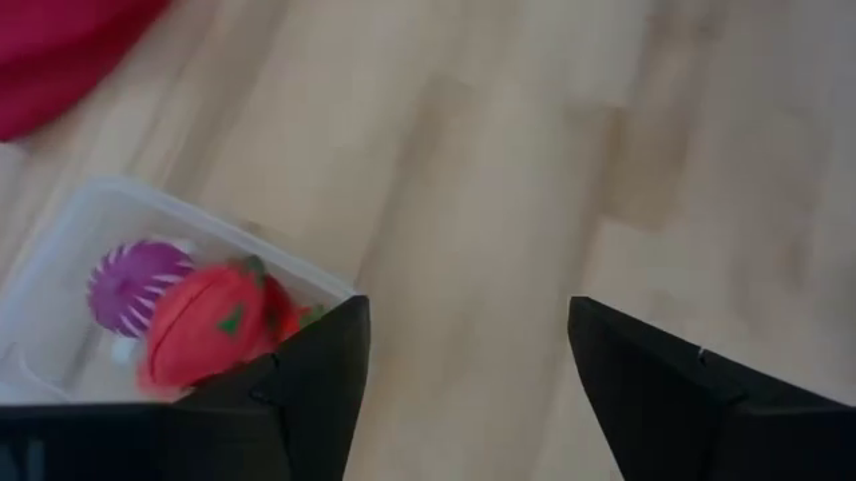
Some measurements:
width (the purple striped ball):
2.1 in.
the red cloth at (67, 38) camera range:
10.2 in.
